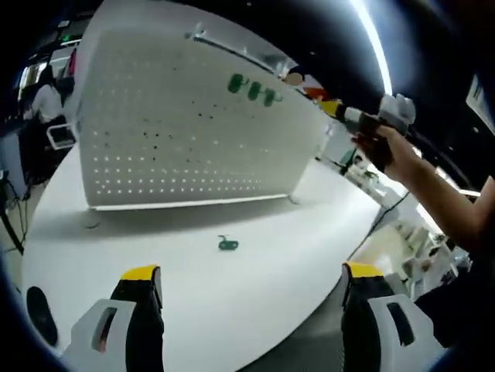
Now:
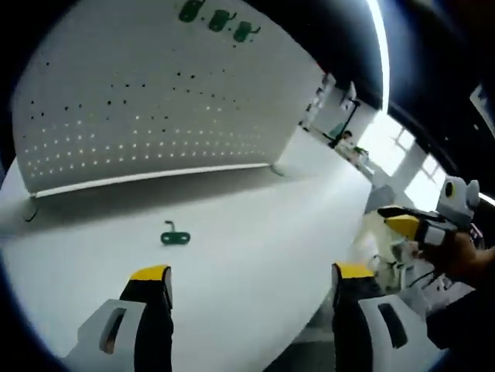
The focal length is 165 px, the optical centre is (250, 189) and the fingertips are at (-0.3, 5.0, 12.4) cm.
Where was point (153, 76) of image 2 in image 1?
[204, 129]
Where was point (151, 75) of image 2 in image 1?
[202, 128]
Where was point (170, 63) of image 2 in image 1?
[216, 121]
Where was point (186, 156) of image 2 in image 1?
[223, 190]
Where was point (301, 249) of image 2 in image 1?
[316, 257]
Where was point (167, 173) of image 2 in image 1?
[208, 201]
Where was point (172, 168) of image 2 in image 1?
[211, 198]
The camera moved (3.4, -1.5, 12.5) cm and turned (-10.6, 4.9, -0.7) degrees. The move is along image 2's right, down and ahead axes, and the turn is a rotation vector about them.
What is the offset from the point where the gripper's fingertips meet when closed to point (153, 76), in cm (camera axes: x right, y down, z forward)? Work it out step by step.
Match in image 1: (204, 129)
Lens distortion: too large to triangulate
Estimated depth ≈ 16.7 cm
Right of the camera ≈ -14.2 cm
Down from the camera ≈ -16.6 cm
Offset = (right, down, depth) - fingertips = (-14.2, -16.6, 16.7) - (-0.3, 5.0, 12.4) = (-13.9, -21.6, 4.3) cm
Between the fingers? no
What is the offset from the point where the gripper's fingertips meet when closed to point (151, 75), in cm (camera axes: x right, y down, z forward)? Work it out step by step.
Match in image 1: (202, 128)
Lens distortion: too large to triangulate
Estimated depth ≈ 16.4 cm
Right of the camera ≈ -14.3 cm
Down from the camera ≈ -16.6 cm
Offset = (right, down, depth) - fingertips = (-14.3, -16.6, 16.4) - (-0.3, 5.0, 12.4) = (-14.0, -21.6, 4.0) cm
Between the fingers? no
